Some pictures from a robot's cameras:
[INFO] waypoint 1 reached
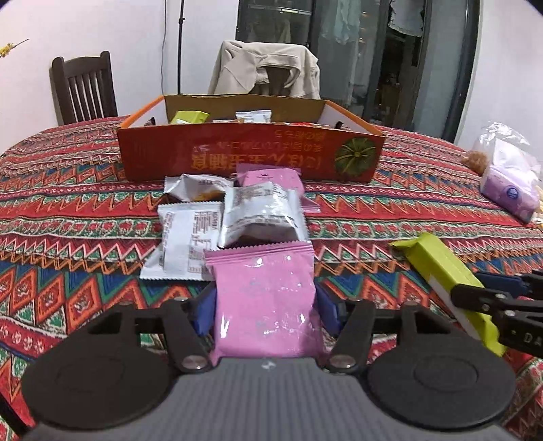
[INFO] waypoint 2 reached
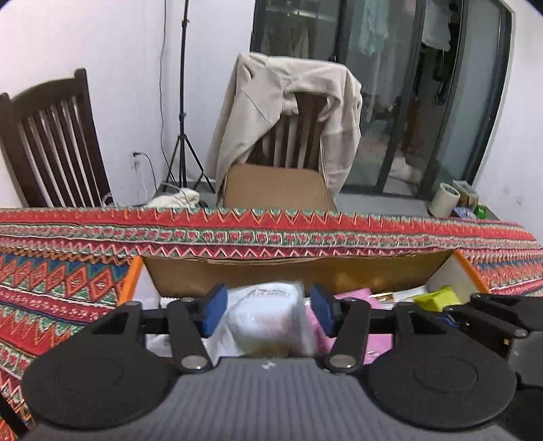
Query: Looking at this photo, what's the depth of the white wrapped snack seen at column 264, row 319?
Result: 13.0 cm
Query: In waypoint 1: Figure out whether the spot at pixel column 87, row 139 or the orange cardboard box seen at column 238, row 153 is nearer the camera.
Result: The orange cardboard box seen at column 238, row 153
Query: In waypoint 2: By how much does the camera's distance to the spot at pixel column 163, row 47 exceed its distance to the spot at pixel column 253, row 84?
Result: 20.7 cm
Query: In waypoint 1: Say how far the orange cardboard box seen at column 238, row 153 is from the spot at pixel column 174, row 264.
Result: 15.4 cm
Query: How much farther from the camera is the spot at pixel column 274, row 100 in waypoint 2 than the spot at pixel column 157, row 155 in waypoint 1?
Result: 57.8 cm
